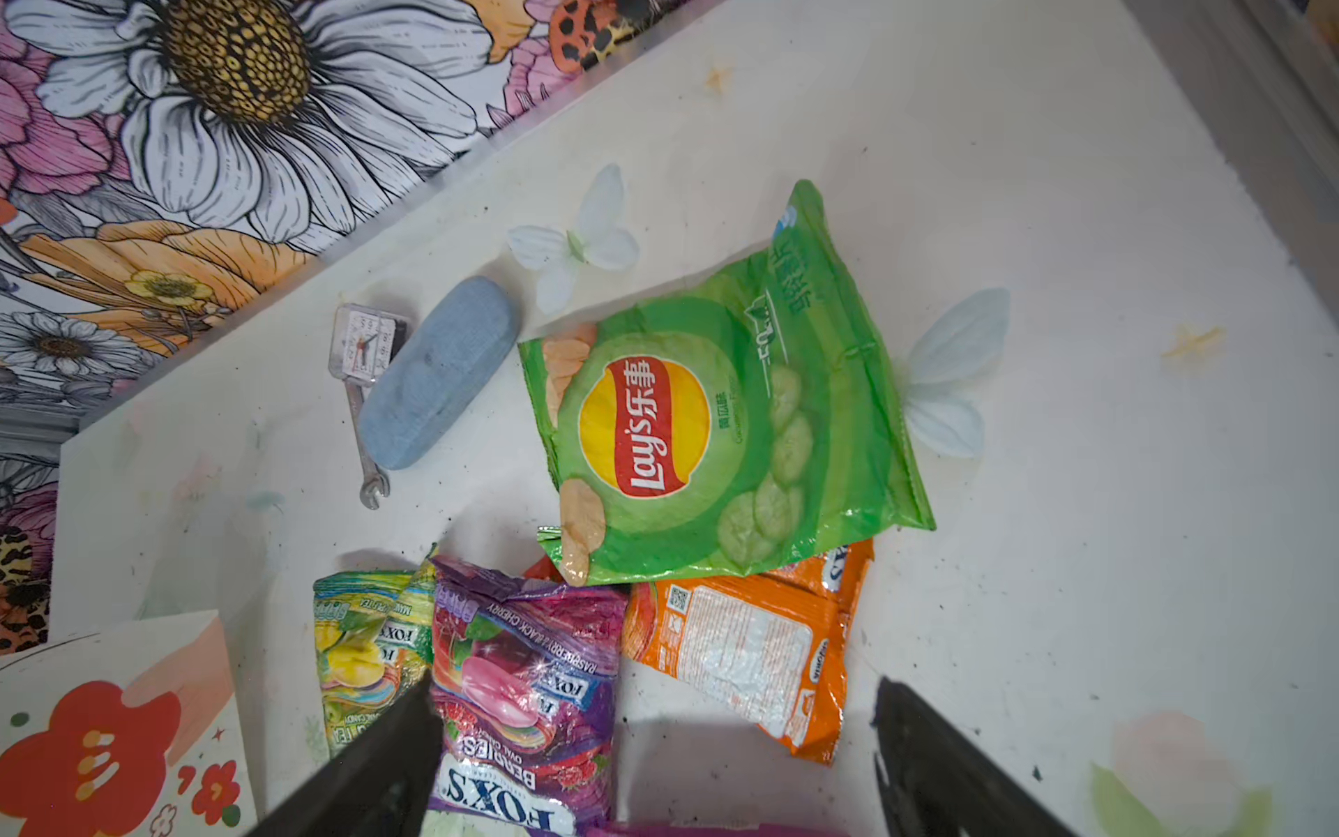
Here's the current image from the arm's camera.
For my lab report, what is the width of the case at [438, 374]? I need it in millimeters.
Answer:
Approximately 62 millimeters.
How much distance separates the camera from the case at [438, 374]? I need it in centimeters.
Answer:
I'd say 34.0 centimeters.
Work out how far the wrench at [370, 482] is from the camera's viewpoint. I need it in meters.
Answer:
Depth: 0.389 meters.
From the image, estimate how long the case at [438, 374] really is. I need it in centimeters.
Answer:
About 15.9 centimeters.
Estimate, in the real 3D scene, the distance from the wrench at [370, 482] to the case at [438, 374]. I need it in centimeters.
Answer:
Roughly 12.0 centimeters.
